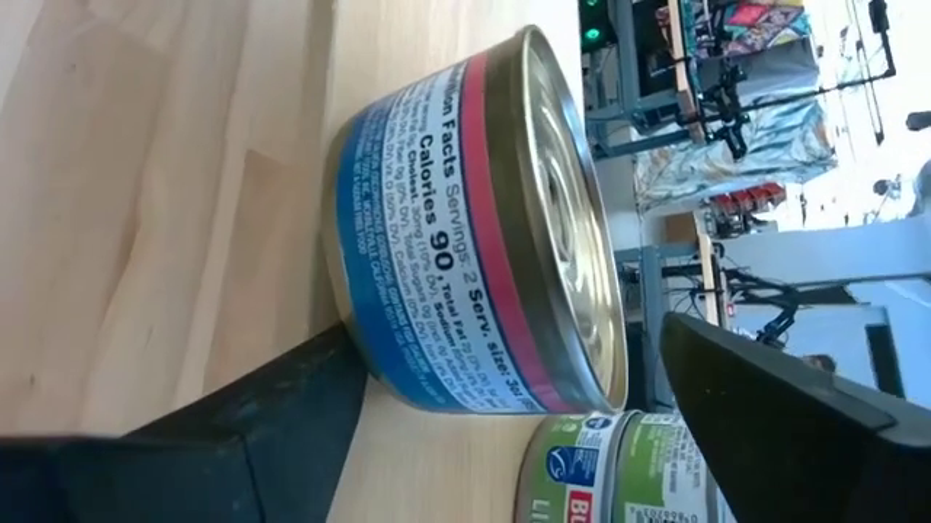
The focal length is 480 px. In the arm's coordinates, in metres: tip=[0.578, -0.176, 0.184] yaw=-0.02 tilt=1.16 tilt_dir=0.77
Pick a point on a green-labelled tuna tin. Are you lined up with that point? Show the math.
Green-labelled tuna tin: pixel (570, 458)
Going straight down, the gripper lands at: (132, 382)
Offset right in the image ≈ 0.075 m
Offset up in the image ≈ -0.028 m
Image right, in the arm's axes = (cos(yaw), sin(yaw)) = (cos(-0.02), sin(-0.02)) = (1.000, -0.020)
Image up, in the arm's axes = (-sin(yaw), cos(yaw)) = (0.020, 1.000)
Move = offset right · image right + offset up · image up = 0.075 · (1.000, -0.020) + (-0.028) · (0.020, 1.000) = (0.074, -0.030) m
Goal = tip + move = (0.578, -0.176) + (0.074, -0.030) = (0.652, -0.206) m
Length of the move = √(0.074² + (-0.030)²) = 0.080 m
Lined up (within 0.02 m)? 0.080 ≥ 0.02, so no
